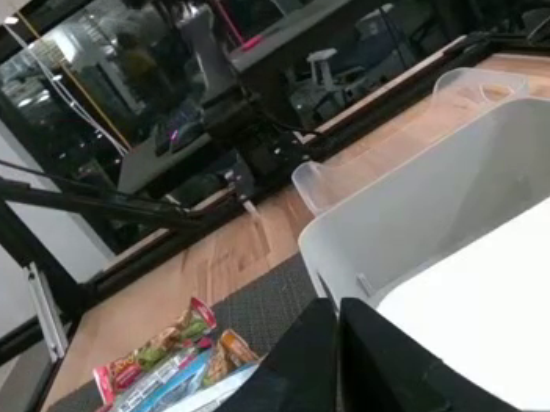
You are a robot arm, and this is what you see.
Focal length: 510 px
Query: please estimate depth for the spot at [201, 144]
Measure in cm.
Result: 108.3 centimeters.
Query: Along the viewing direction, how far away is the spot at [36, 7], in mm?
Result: 2797 millimeters.
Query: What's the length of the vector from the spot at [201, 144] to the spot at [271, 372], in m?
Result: 1.035 meters.
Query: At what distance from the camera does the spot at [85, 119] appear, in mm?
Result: 2996 millimeters.
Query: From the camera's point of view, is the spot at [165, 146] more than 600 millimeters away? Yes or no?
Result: Yes.
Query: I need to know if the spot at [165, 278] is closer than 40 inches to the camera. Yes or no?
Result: Yes.
